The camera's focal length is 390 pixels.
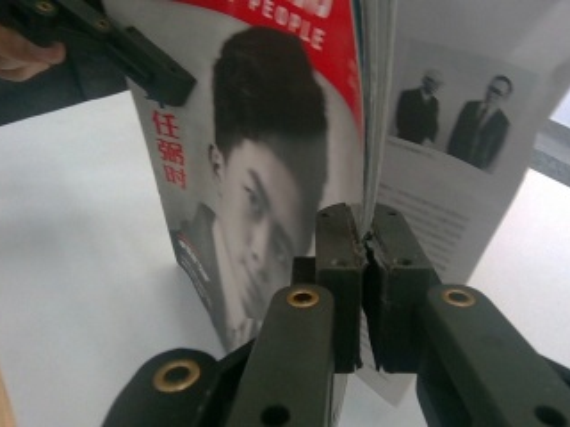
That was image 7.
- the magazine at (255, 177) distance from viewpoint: 18.1 centimeters
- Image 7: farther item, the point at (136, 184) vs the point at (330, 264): the point at (136, 184)
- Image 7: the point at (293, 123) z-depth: 15.3 centimeters
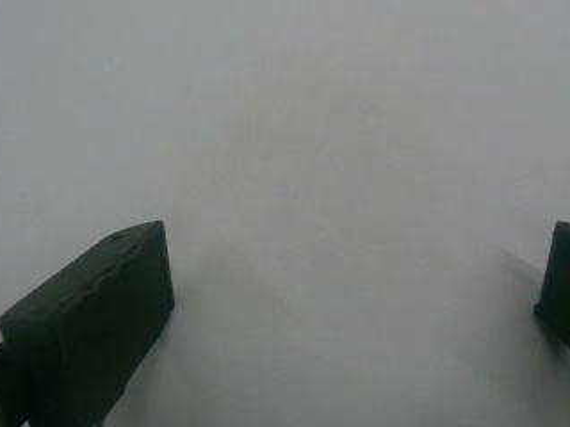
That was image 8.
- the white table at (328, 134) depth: 12.0 centimeters
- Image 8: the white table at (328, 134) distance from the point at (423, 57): 4.8 centimeters
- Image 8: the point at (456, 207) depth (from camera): 10.5 centimeters
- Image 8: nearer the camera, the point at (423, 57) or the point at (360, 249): the point at (360, 249)
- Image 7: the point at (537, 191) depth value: 39.3 centimeters
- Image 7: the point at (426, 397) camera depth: 7.0 centimeters
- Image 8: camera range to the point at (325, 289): 9.8 centimeters
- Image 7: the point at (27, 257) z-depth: 35.9 centimeters
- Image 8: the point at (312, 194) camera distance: 11.1 centimeters
